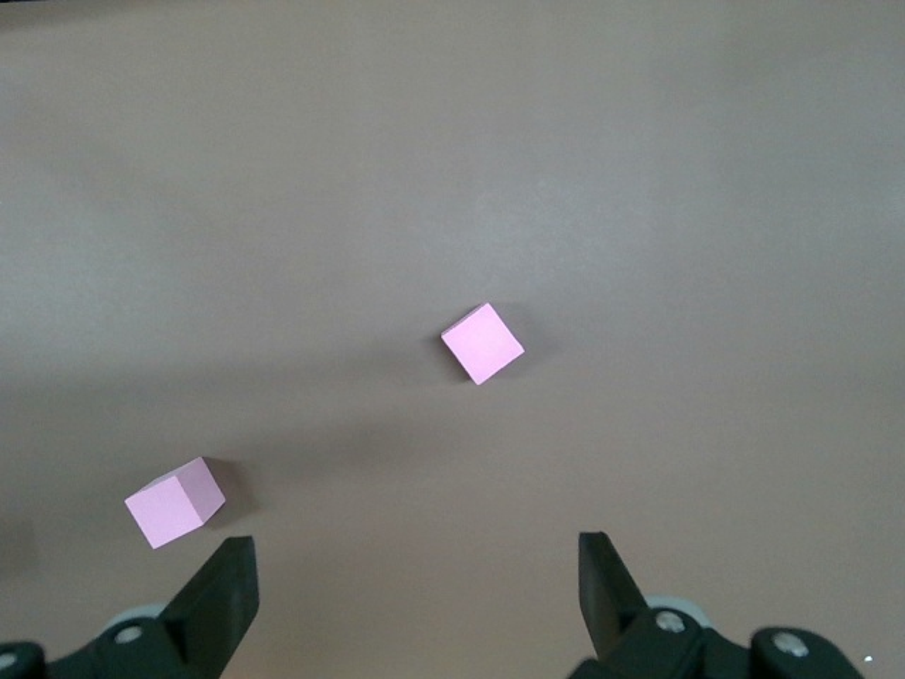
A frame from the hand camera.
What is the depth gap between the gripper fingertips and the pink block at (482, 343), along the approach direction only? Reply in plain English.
Along where the gripper points, the separation between its tips and the pink block at (482, 343) is 15.6 in.
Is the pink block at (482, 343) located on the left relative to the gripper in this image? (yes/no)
No.
